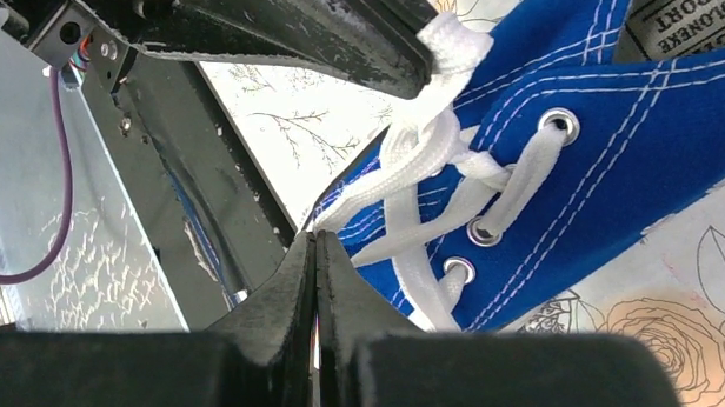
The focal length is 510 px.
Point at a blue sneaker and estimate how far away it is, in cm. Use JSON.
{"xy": [632, 89], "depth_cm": 11.0}
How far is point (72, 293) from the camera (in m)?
0.501
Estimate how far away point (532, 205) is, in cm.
12.8
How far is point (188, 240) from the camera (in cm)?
33.7
